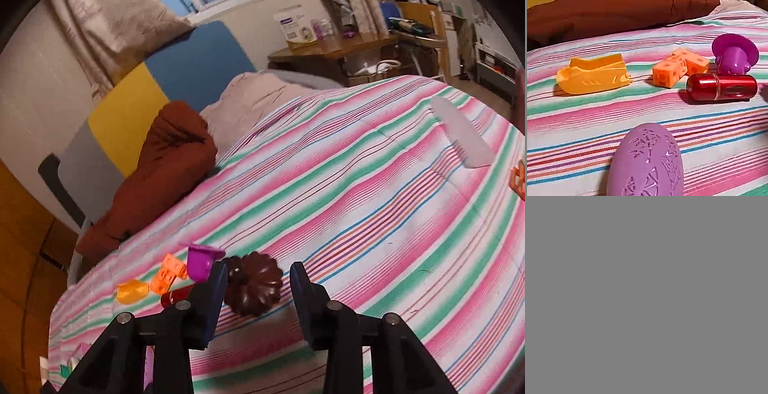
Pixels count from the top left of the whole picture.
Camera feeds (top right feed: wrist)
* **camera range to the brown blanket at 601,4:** 33.4 centimetres
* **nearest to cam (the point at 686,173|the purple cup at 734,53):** the point at 686,173
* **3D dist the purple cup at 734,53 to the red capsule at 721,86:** 6.0 centimetres
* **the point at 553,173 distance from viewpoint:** 13.7 centimetres
